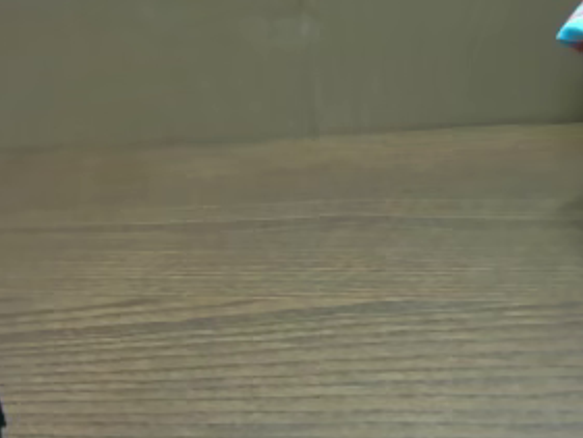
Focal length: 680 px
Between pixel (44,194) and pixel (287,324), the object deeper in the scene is pixel (44,194).
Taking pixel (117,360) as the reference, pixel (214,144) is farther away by 0.256 m.
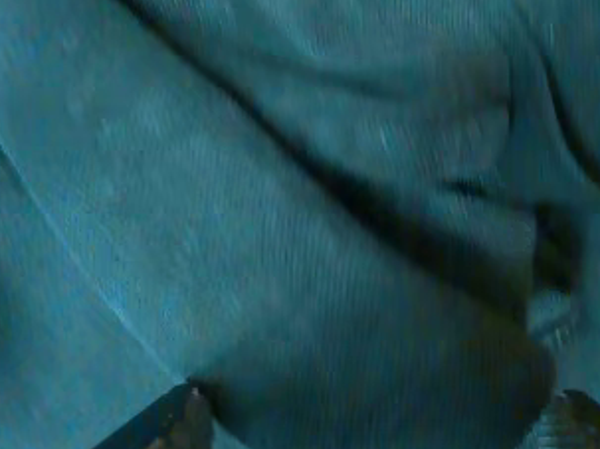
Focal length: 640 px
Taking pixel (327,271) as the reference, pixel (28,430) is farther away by 0.039 m.
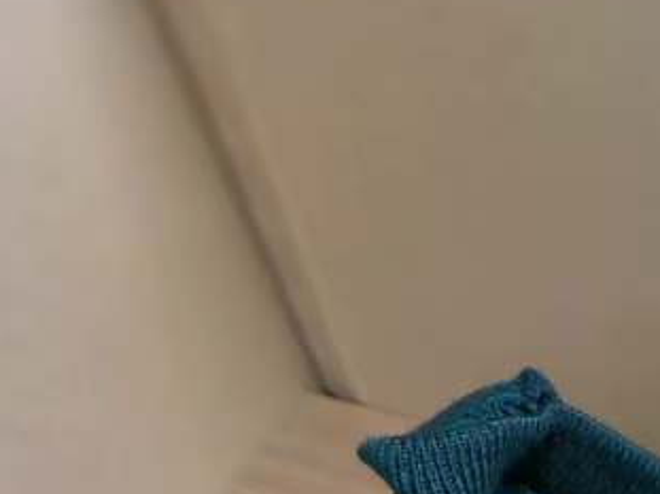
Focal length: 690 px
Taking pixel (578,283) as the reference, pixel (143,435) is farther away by 0.145 m.
